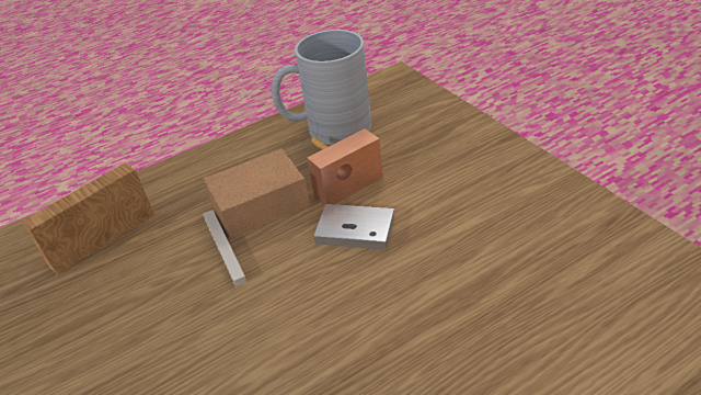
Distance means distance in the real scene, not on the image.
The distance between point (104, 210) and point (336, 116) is 28.0 cm.
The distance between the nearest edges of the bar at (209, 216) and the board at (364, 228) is 7.9 cm.
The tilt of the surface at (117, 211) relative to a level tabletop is 90 deg.
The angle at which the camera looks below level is 40 deg.
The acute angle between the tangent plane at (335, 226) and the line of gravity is 90 deg.
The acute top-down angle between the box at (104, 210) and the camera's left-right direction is 45 deg.
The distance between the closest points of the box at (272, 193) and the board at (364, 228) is 2.1 cm.
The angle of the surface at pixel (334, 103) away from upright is 0 deg.
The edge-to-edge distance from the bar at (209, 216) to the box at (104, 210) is 6.3 cm.
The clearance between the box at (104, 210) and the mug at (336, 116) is 18.5 cm.
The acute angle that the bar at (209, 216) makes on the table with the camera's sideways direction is 64 deg.
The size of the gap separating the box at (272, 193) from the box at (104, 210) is 6.6 cm.
